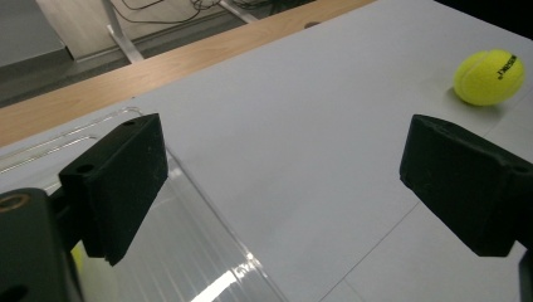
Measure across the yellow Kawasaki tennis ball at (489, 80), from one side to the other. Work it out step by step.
Actual size ≈ 6.1 cm
Opposite edges: (489, 52), (489, 105)
Size in the image = 105 - 52 = 53 px
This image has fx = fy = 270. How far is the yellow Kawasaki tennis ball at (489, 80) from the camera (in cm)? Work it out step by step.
Depth = focal length · actual size / size in the image = 270 · 6.1 / 53 = 31.1 cm
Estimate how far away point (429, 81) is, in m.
0.38
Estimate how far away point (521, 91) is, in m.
0.38
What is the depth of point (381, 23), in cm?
48.1
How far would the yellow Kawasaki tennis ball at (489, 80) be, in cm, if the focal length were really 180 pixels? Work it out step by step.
Depth = focal length · actual size / size in the image = 180 · 6.1 / 53 = 20.7 cm
